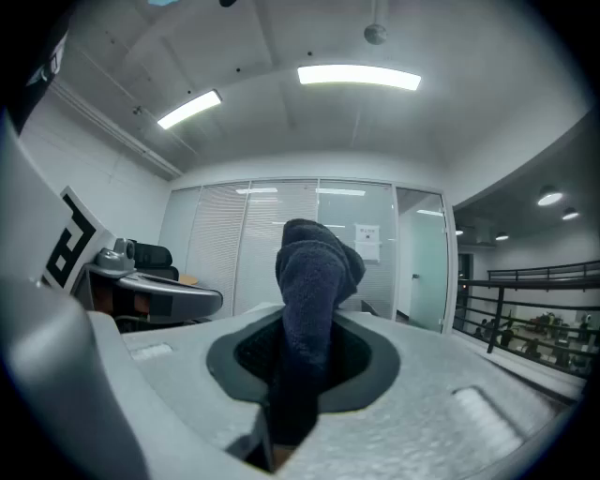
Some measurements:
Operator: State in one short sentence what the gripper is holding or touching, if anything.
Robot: The gripper is holding a dark blue cloth.
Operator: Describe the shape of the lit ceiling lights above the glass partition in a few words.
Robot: Long, narrow rectangles
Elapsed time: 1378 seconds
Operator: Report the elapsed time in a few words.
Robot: 1378 seconds
Operator: Which has more distance from the camera: point [412, 144] or the dark cloth seen at [314, 272]? Tell me briefly.
Robot: Point [412, 144] is more distant.
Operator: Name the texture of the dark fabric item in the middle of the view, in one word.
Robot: Fuzzy
Operator: Distance, the dark cloth seen at [314, 272] to point [252, 147] (feet)? Tell me briefly.
Robot: They're about 9.9 feet apart.
